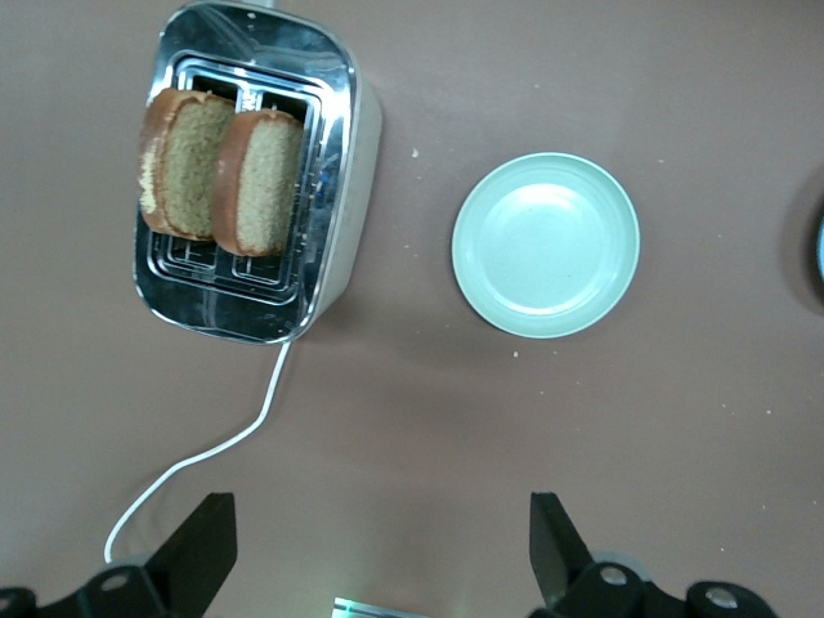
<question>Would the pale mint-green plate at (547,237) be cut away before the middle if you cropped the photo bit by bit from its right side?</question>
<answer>Yes.</answer>
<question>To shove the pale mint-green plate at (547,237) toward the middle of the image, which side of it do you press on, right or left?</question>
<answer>Right.</answer>
